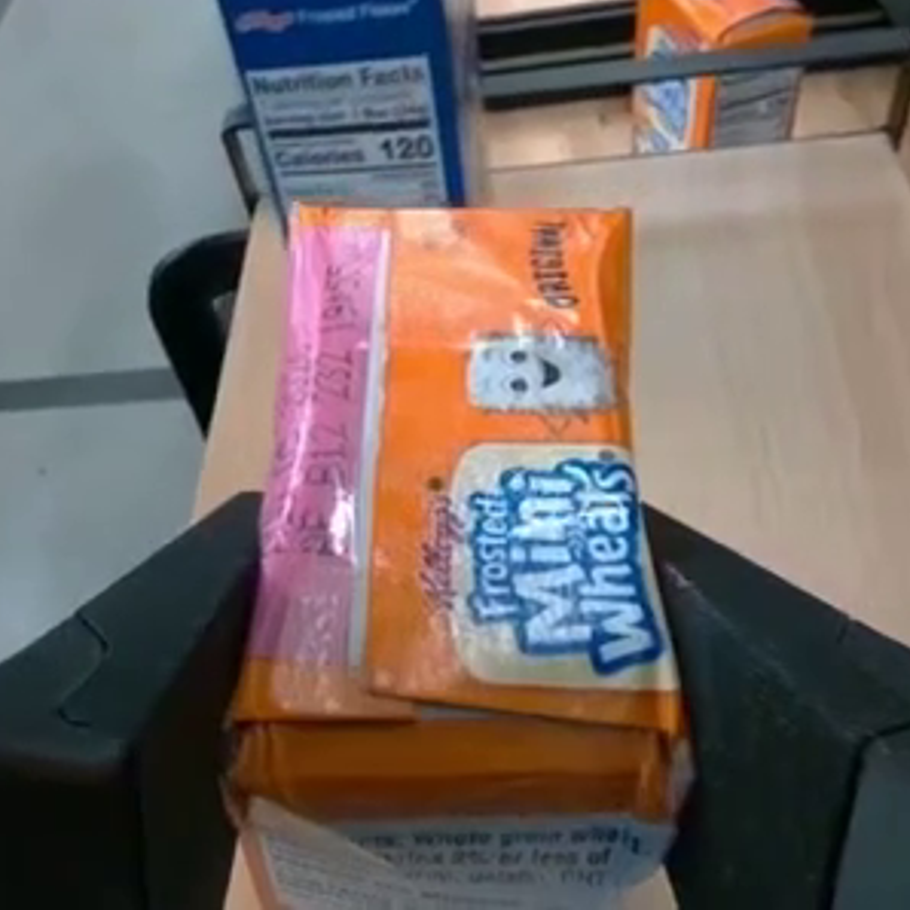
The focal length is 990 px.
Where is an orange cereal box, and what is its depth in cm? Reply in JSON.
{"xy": [459, 746], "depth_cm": 8.0}
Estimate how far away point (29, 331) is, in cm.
186.1
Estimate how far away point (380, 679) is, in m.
0.081
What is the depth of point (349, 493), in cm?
9.2
